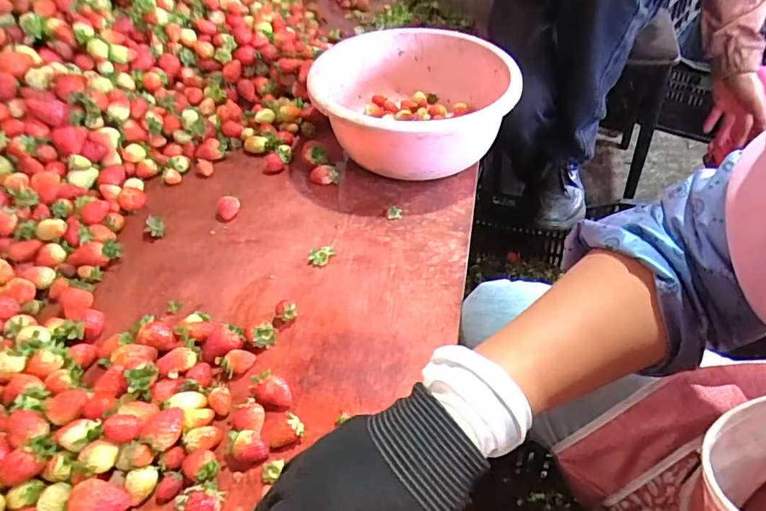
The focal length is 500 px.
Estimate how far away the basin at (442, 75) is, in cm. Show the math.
Endpoints: (306, 88), (522, 88)
True size ≈ 29.1 cm
Apparent size = 522 − 306 = 216 px
Distance from the camera = focal length × true size ÷ apparent size = 500 × 29.1 ÷ 216 = 67.4 cm
